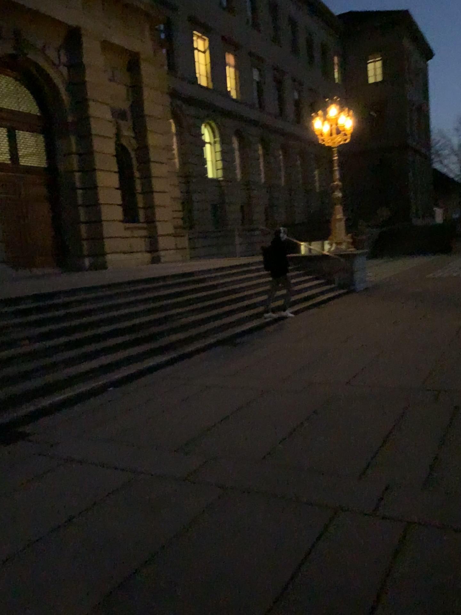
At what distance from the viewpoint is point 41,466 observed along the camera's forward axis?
3.99m

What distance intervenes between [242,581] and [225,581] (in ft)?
0.26

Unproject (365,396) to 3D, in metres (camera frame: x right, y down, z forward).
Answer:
(1.31, 0.92, 4.95)

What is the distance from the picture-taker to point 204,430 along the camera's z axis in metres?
4.45

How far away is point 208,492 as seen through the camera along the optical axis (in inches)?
130

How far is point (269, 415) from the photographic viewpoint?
468cm

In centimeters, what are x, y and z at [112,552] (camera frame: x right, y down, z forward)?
(-62, 134, 273)

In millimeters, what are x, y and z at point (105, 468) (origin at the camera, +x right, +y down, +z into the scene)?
(-926, 1254, 3830)

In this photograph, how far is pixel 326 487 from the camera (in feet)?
10.6

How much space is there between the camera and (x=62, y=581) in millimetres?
2523

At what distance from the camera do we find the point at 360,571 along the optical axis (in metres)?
2.40

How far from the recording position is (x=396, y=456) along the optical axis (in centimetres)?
360

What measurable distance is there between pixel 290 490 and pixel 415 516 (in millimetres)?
764

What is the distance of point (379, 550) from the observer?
2.55 m
